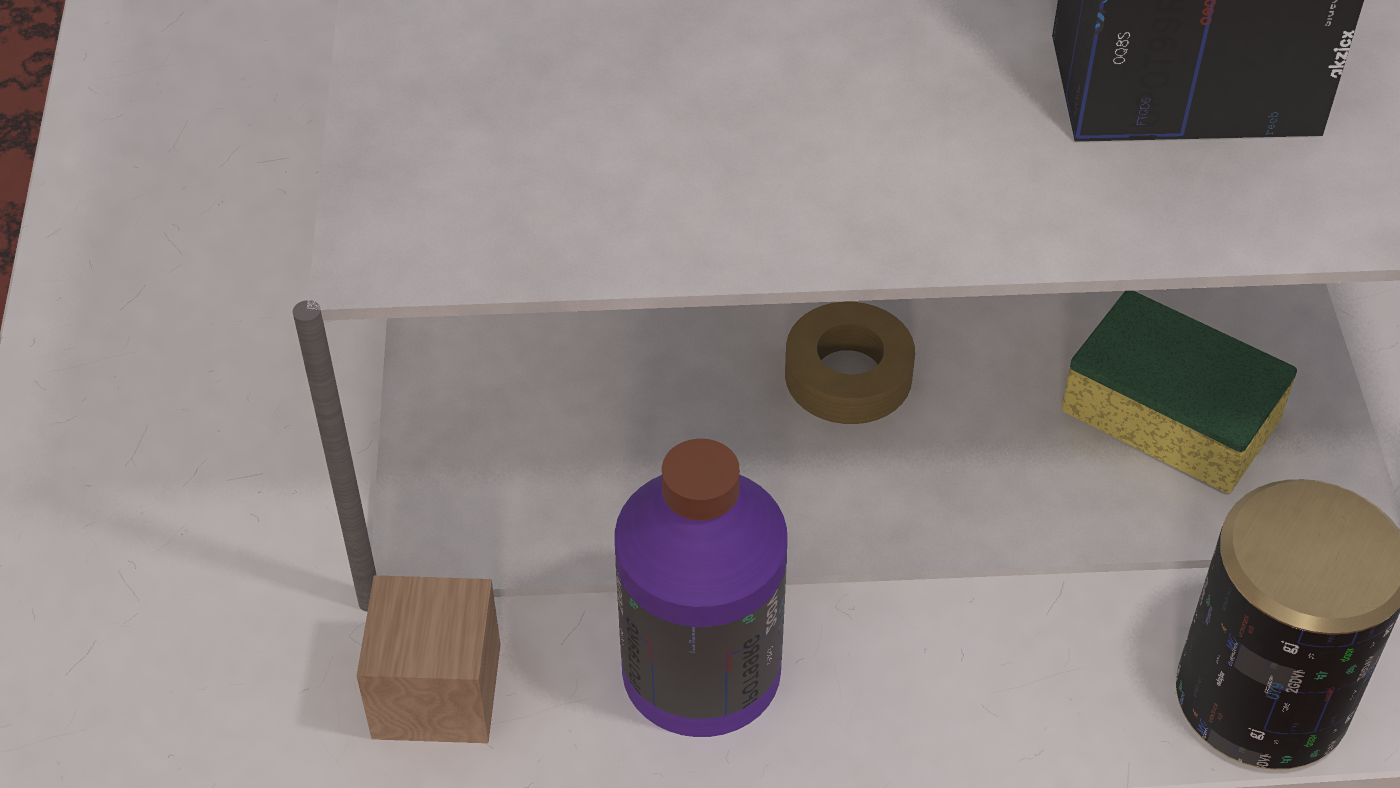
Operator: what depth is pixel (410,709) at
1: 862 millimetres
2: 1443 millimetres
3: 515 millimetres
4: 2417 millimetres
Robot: 1
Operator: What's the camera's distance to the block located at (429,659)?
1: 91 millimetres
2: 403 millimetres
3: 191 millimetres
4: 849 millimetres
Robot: 4
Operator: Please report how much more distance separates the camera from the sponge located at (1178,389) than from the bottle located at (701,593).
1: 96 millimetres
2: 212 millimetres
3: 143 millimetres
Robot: 3
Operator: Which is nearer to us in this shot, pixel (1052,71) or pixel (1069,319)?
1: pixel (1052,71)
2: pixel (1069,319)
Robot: 1
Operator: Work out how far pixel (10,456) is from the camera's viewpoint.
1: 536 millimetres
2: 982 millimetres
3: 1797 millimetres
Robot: 2
